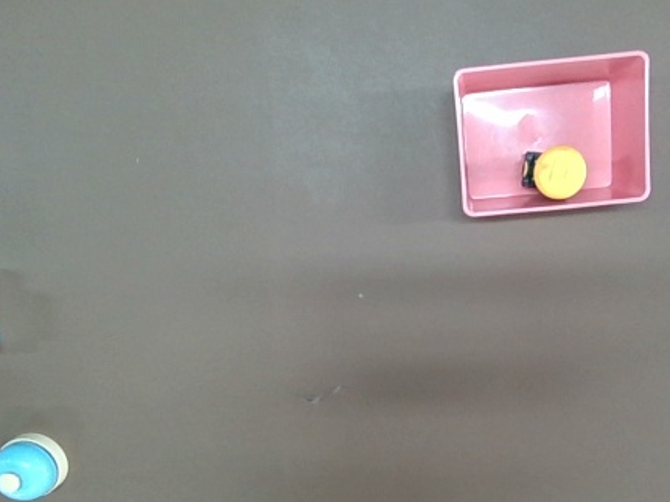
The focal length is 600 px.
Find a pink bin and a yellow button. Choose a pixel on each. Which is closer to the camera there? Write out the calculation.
Pink bin: pixel (583, 103), depth: about 50.9 cm
Yellow button: pixel (561, 170), depth: about 44.6 cm
Compare the depths: 44.6 < 50.9
Closer: yellow button
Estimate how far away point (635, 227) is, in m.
0.535
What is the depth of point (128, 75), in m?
0.511
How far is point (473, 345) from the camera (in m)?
0.563
